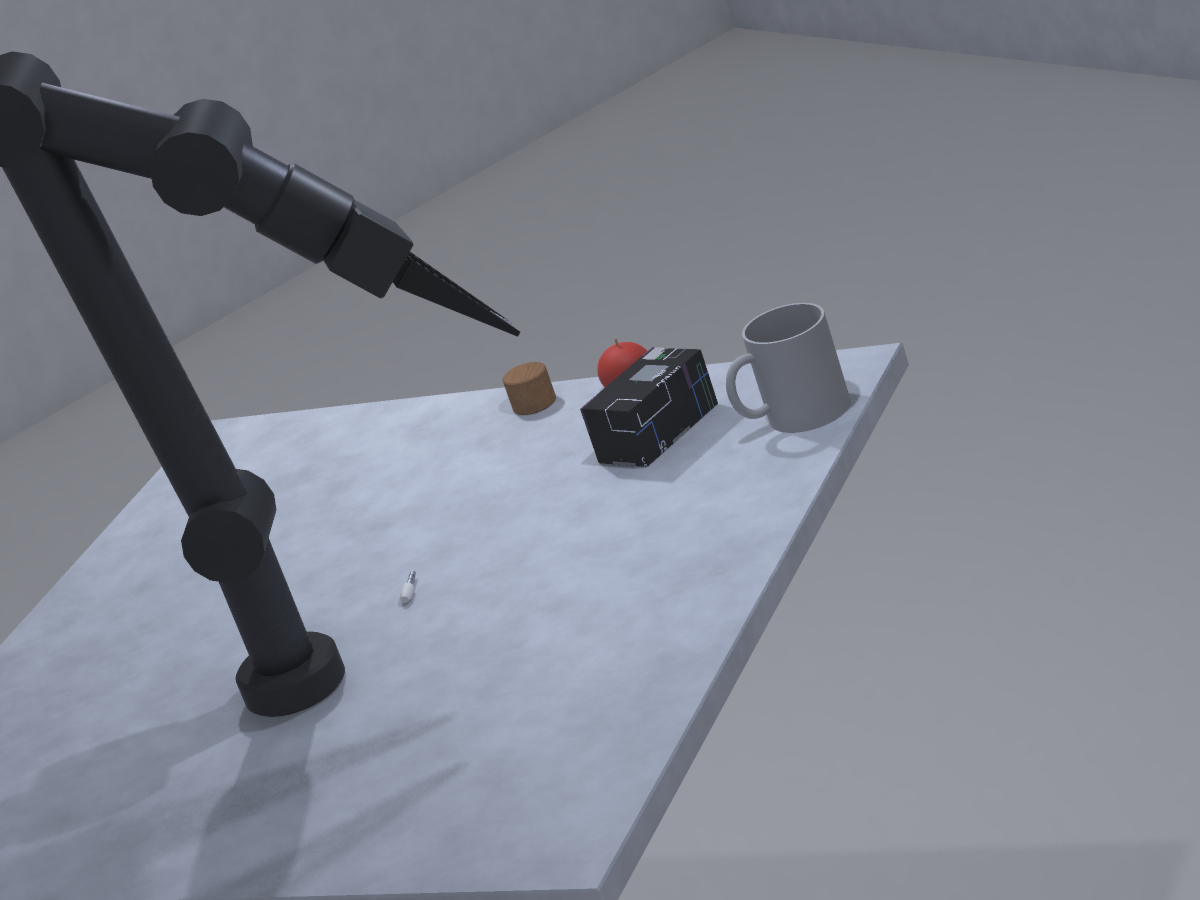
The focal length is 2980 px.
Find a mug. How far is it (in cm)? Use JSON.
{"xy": [792, 369], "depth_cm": 299.4}
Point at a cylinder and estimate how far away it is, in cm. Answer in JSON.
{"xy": [529, 388], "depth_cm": 325.1}
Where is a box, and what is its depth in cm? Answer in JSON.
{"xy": [649, 406], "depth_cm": 305.8}
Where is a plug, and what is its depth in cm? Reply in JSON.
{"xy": [408, 588], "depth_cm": 296.0}
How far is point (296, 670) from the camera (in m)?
2.824
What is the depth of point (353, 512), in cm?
318.2
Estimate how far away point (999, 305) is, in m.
5.247
